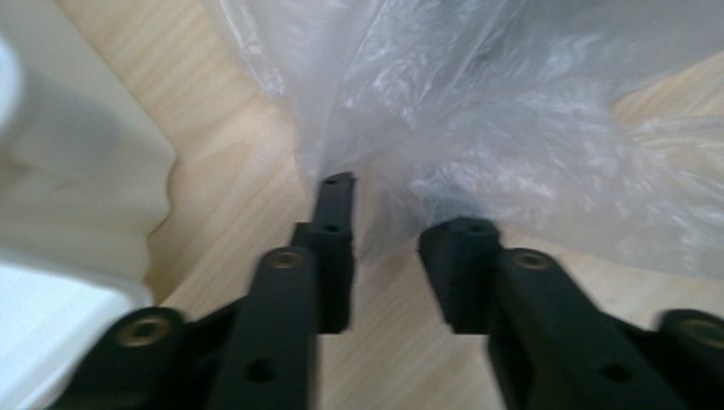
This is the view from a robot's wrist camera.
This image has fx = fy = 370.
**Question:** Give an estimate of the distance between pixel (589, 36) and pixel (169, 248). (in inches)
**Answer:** I get 6.2 inches.

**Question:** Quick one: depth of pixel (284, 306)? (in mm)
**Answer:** Pixel (284, 306) sits about 63 millimetres away.

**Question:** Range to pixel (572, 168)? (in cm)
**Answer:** Around 10.4 centimetres.

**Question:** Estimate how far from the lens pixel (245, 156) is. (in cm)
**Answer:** It's about 14.1 centimetres away.

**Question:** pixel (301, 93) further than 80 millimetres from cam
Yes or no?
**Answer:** yes

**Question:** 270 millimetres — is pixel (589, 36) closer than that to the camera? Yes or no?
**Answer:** yes

